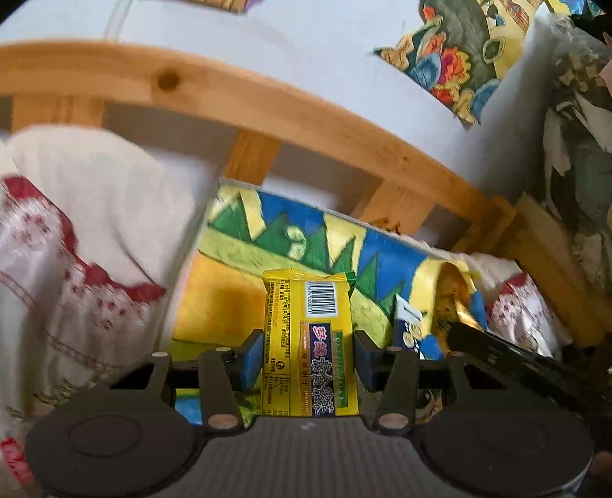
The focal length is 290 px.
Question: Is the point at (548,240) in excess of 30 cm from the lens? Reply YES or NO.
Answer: YES

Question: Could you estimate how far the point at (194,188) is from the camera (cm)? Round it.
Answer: 29 cm

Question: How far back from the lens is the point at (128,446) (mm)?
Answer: 43 mm

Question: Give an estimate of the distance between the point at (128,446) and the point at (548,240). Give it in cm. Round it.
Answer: 67 cm

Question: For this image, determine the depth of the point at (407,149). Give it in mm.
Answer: 333 mm

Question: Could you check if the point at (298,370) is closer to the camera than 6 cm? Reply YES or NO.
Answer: NO

